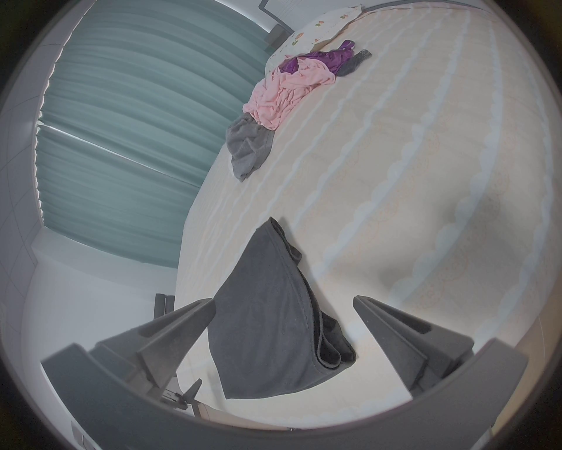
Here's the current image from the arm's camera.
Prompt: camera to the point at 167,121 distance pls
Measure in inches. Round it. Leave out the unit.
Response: 39

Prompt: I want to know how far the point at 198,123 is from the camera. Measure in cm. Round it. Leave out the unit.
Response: 113

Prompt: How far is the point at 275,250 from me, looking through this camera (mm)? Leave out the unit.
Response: 210

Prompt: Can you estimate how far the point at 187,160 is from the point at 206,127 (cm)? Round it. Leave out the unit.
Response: 39

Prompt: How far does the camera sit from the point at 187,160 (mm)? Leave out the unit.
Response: 1323

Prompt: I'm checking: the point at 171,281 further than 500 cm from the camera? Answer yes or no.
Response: No

